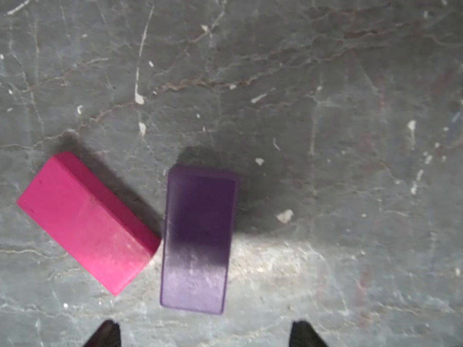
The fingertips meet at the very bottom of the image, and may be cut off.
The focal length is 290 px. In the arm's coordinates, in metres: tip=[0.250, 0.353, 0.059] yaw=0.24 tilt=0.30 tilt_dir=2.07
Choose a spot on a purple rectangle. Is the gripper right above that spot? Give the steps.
Purple rectangle: at (199, 237)
Going straight down, the gripper lands at: (219, 274)
Gap right in the image ≈ -0.009 m
Gap up in the image ≈ 0.017 m
Image right, in the arm's axes = (cos(yaw), sin(yaw)) = (cos(0.24), sin(0.24)) = (0.971, 0.238)
Image up, in the arm's axes = (-sin(yaw), cos(yaw)) = (-0.238, 0.971)
Move = gap right · image right + gap up · image up = -0.009 · (0.971, 0.238) + 0.017 · (-0.238, 0.971) = (-0.013, 0.014) m
Target = tip + move = (0.250, 0.353) + (-0.013, 0.014) = (0.237, 0.367) m
Distance to move = √((-0.013)² + 0.014²) = 0.019 m
Lined up (within 0.02 m)? 0.019 < 0.02, so yes
